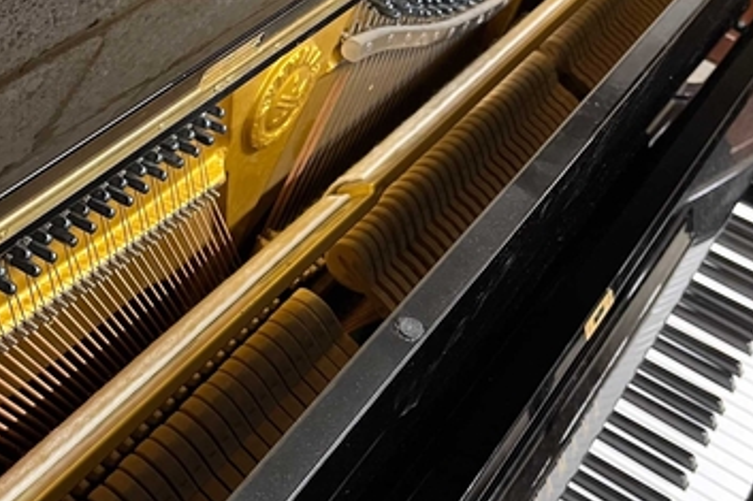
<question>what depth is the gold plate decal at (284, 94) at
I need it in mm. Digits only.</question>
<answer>1037</answer>
